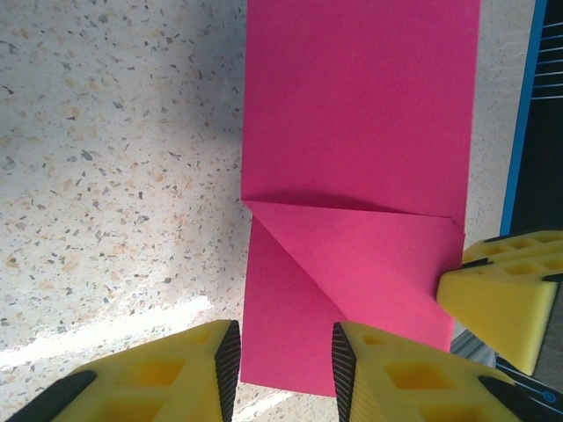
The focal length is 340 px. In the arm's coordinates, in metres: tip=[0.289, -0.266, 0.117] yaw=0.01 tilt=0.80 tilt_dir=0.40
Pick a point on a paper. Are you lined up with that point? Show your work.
Paper: pixel (358, 96)
Where the gripper would land, going straight down: (141, 249)
Error right in the image: about 0.061 m
Error up in the image: about 0.069 m
Image right, in the arm's axes = (cos(yaw), sin(yaw)) = (cos(0.01), sin(0.01)) = (1.000, 0.010)
Image up, in the arm's axes = (-sin(yaw), cos(yaw)) = (-0.010, 1.000)
Move = error right * image right + error up * image up = 0.061 * (1.000, 0.010) + 0.069 * (-0.010, 1.000) = (0.060, 0.070) m
Goal = tip + move = (0.289, -0.266) + (0.060, 0.070) = (0.349, -0.196) m
Length of the move = sqrt(0.060^2 + 0.070^2) = 0.092 m
Lined up (within 0.02 m)? 0.092 >= 0.02, so no
